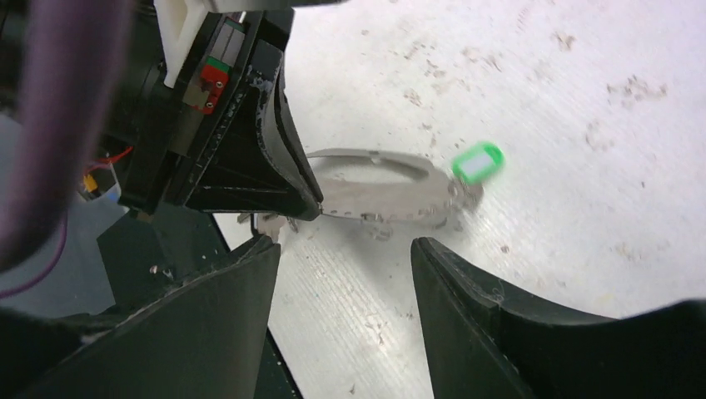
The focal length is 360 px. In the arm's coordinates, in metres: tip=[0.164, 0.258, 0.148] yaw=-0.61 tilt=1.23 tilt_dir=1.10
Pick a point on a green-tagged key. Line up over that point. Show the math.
Green-tagged key: pixel (479, 162)
Where the gripper would land: (411, 280)
Error right in the picture ≈ 0.060 m
Error up in the picture ≈ 0.093 m
Picture right, in the arm's axes = (cos(yaw), sin(yaw)) = (cos(-0.61), sin(-0.61)) = (0.820, -0.573)
Picture up, in the arm's axes = (-sin(yaw), cos(yaw)) = (0.573, 0.820)
Move = error right × picture right + error up × picture up = 0.060 × (0.820, -0.573) + 0.093 × (0.573, 0.820) = (0.102, 0.042) m
Goal = tip + move = (0.164, 0.258) + (0.102, 0.042) = (0.266, 0.300) m
Length of the move = √(0.102² + 0.042²) = 0.110 m
Lined up to begin with (within 0.02 m)? 0.110 ≥ 0.02, so no
